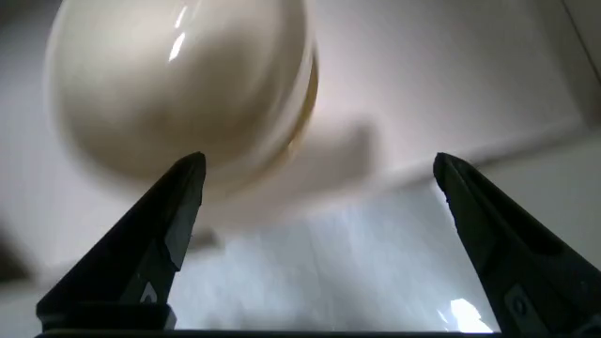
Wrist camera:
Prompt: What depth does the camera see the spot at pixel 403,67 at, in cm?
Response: It's roughly 45.2 cm from the lens.

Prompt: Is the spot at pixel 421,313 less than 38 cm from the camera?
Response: No

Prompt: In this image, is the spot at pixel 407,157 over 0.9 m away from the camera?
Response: No

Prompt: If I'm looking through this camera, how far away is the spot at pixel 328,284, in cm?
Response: The spot at pixel 328,284 sits about 59.6 cm away.

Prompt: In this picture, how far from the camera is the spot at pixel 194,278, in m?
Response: 0.661 m from the camera.

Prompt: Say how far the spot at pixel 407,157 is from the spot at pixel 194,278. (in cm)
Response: Around 49.9 cm.

